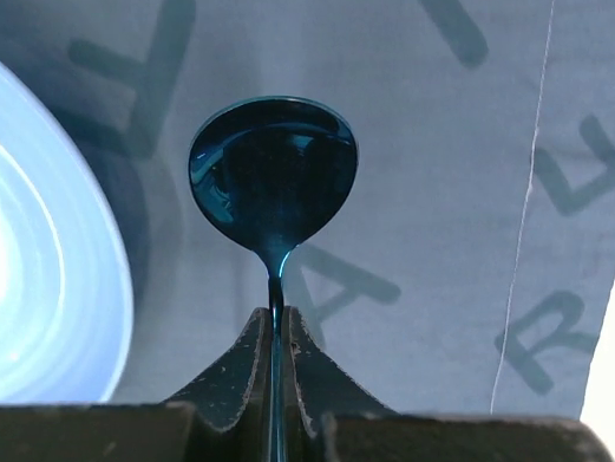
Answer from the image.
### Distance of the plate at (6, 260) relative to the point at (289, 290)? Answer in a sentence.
It's about 11.0 cm.

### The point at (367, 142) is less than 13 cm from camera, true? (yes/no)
no

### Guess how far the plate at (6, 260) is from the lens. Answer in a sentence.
The depth is 16.8 cm.

